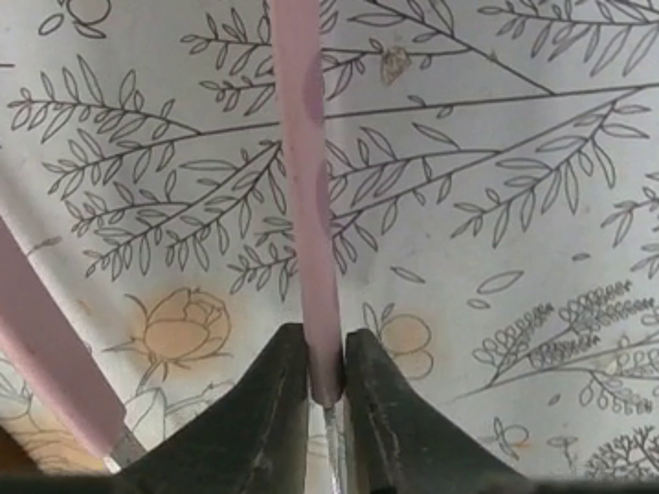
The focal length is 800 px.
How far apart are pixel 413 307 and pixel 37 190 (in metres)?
0.075

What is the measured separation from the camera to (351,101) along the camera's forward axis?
13.9 cm

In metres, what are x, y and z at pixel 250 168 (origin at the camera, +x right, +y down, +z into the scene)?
(-0.014, -0.014, 0.145)

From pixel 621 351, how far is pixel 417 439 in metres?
0.089

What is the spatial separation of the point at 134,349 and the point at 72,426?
20mm

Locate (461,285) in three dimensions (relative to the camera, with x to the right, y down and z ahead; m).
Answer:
(0.026, 0.008, 0.156)

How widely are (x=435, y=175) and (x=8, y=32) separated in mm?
78

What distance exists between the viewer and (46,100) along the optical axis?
0.138 metres

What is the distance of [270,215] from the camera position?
14.9 centimetres

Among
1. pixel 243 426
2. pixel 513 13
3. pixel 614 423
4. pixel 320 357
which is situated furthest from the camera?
pixel 614 423

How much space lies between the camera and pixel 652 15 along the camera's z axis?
0.432ft

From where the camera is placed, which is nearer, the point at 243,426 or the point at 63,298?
the point at 243,426

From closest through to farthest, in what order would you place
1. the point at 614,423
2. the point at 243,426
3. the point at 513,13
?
1. the point at 243,426
2. the point at 513,13
3. the point at 614,423

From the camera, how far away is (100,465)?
6.97 inches

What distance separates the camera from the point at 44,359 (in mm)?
145

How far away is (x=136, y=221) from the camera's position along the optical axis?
14.9cm

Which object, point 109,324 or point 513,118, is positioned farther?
point 109,324

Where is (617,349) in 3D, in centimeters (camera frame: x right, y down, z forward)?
(5.9, 2.1, 16.3)

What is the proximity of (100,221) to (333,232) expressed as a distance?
4.4 centimetres

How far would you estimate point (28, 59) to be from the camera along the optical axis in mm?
135

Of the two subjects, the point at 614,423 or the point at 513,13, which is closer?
the point at 513,13

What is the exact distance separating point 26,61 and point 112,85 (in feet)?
0.049

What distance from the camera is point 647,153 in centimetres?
14.3
